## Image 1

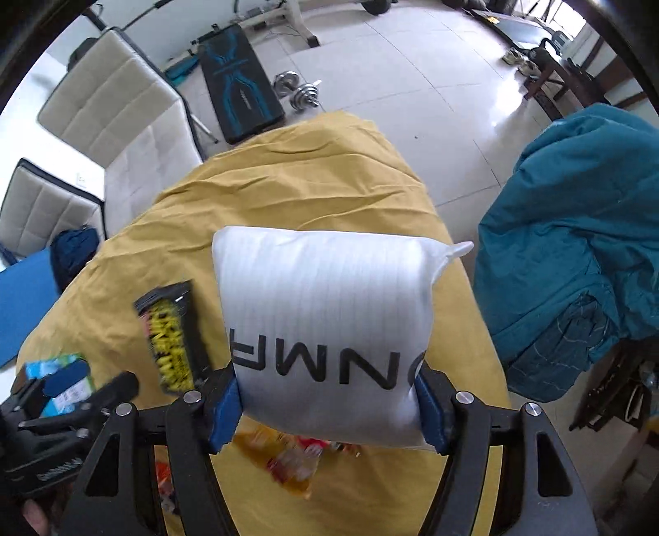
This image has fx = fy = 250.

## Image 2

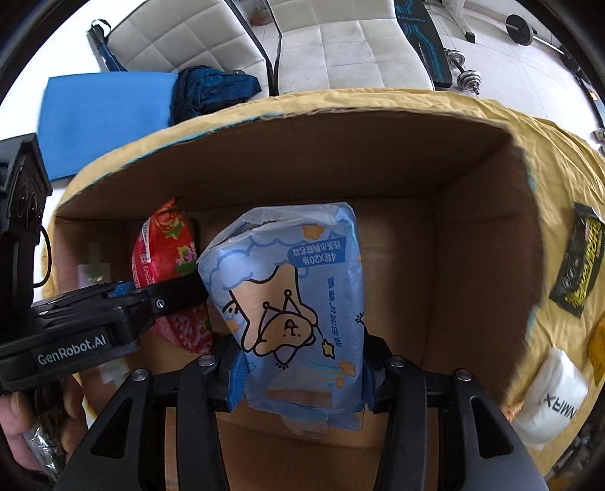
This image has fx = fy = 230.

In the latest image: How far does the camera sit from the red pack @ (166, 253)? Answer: 0.136 metres
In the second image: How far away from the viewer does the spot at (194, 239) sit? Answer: 0.199 metres
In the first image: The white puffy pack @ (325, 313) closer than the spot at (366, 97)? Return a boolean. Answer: true
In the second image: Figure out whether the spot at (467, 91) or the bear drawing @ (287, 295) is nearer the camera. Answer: the bear drawing @ (287, 295)
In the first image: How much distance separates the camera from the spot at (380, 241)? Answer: 0.086 metres
